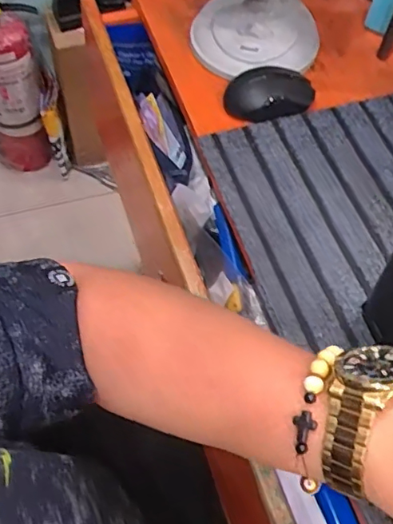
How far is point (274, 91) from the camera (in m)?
0.595
